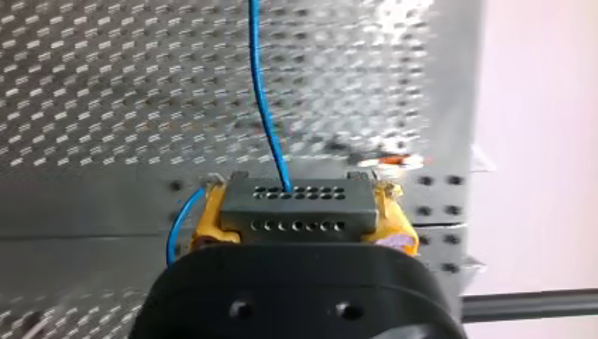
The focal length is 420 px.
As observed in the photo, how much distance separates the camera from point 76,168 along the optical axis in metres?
0.38

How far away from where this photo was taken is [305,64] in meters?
0.39

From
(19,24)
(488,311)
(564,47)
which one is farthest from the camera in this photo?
(488,311)

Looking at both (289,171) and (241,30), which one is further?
(289,171)

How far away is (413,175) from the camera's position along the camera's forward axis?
0.42 meters

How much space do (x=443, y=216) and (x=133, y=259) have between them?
1.000 feet

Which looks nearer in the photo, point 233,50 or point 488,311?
point 233,50

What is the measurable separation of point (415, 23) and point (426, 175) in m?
0.14

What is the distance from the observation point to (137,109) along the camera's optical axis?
15.01 inches

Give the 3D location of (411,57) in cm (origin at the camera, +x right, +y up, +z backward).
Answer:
(10.7, 11.1, -39.9)

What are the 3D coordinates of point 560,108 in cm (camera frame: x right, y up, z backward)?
(26.8, 6.8, -43.2)

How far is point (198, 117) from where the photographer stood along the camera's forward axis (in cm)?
38.9

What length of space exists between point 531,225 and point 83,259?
1.509 feet

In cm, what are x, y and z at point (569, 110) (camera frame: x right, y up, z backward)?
(27.7, 6.5, -43.3)

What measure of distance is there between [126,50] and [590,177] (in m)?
0.48

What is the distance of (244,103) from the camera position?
390 millimetres

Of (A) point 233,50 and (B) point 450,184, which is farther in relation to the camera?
(B) point 450,184

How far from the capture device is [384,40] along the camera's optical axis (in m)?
0.39

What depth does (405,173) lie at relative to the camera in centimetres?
41.5

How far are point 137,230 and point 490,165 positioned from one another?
357mm

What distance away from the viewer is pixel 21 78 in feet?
1.21

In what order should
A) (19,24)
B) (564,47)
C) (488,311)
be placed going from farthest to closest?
(488,311) > (564,47) > (19,24)

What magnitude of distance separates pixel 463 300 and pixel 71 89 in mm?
455
